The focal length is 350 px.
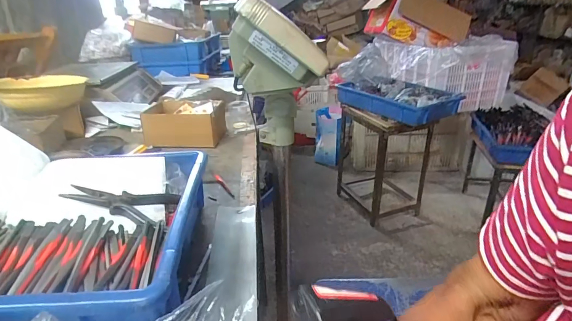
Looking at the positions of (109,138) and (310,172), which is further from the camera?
(310,172)

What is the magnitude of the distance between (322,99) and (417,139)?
70.5 centimetres

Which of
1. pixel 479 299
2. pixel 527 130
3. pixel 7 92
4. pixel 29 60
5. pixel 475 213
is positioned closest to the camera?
pixel 479 299

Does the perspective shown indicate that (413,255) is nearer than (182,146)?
No

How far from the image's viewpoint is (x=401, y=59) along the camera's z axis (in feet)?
5.662

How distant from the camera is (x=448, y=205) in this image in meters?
1.662

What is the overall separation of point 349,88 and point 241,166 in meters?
0.976

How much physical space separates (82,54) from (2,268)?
113.0cm

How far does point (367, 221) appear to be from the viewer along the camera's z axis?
1562mm

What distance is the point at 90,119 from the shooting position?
79.4 cm

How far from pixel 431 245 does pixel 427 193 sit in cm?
44.1

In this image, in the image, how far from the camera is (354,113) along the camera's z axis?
4.790ft

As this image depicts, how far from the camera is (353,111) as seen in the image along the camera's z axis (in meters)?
1.459

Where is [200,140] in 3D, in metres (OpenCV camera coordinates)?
(-0.167, -0.040, 0.683)

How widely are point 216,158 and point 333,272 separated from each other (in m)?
0.827

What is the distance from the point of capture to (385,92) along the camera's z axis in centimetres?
146.1

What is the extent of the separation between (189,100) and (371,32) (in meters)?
1.480

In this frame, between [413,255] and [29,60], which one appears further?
[413,255]

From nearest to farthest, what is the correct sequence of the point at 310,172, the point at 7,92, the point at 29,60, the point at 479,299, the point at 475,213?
1. the point at 479,299
2. the point at 7,92
3. the point at 29,60
4. the point at 475,213
5. the point at 310,172

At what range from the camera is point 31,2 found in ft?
3.457

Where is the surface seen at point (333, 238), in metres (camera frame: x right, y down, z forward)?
(0.191, 0.315, 1.462)

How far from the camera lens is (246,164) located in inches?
24.38

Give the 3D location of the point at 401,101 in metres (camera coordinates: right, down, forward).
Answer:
(0.415, -0.213, 1.307)
